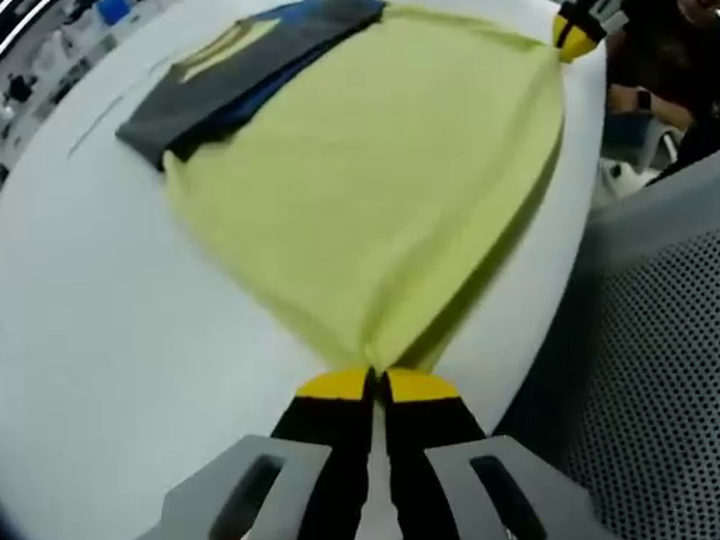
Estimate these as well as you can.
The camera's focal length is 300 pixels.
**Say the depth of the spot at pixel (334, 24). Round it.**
0.24 m

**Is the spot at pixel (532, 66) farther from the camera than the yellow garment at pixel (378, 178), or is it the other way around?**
the spot at pixel (532, 66)

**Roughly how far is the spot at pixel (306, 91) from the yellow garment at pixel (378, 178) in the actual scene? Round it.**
0.11 m

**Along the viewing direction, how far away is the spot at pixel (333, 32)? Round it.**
0.23 m

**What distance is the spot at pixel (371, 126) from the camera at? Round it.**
0.18 m

